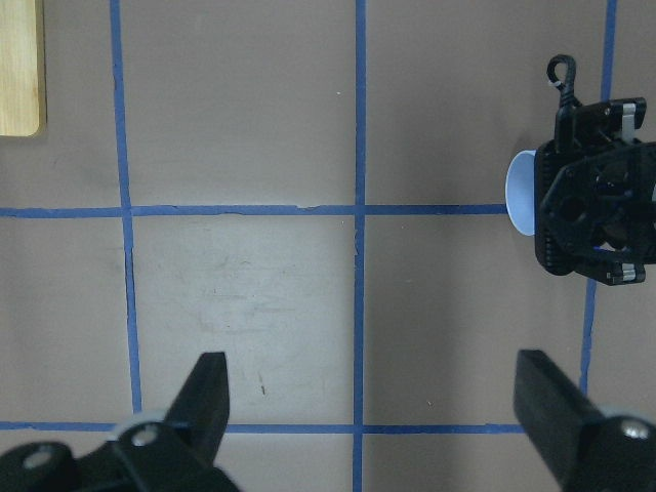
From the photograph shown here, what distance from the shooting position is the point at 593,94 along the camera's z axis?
0.467m

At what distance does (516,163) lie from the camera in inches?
18.10

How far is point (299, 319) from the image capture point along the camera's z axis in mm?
504

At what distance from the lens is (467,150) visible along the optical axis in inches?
18.76

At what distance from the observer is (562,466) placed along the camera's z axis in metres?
0.112

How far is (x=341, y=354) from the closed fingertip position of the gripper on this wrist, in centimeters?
35.8

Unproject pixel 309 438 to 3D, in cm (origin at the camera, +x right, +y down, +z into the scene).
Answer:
(-3.0, 21.2, 52.3)

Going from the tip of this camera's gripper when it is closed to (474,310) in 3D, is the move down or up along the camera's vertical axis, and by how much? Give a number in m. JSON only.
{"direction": "down", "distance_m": 0.030}

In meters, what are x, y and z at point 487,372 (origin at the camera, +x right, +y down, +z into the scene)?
(0.160, 0.137, 0.509)

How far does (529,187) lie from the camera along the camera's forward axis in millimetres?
458

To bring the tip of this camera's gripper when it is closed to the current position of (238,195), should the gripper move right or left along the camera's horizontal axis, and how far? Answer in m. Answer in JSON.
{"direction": "left", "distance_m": 0.111}

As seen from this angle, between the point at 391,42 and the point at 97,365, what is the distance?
0.452 m

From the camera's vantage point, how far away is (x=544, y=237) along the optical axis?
315 millimetres

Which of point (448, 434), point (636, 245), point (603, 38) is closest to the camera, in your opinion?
point (636, 245)

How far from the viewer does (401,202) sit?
1.592ft

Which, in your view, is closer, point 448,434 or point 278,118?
point 278,118

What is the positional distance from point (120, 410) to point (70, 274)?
0.158 m

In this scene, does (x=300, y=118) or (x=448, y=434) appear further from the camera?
(x=448, y=434)

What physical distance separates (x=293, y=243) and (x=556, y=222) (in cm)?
26.2

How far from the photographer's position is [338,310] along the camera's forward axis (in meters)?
0.502

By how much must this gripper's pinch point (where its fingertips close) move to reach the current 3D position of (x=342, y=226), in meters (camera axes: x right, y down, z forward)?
(-0.005, -0.057, 0.330)

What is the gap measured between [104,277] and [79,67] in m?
0.212

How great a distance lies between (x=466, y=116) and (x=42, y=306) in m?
0.481

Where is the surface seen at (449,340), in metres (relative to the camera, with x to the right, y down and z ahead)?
(0.119, 0.102, 0.505)

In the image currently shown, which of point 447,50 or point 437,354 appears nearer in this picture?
point 447,50

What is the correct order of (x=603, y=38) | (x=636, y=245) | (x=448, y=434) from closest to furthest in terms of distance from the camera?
(x=636, y=245), (x=603, y=38), (x=448, y=434)

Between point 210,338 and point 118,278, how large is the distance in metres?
0.115
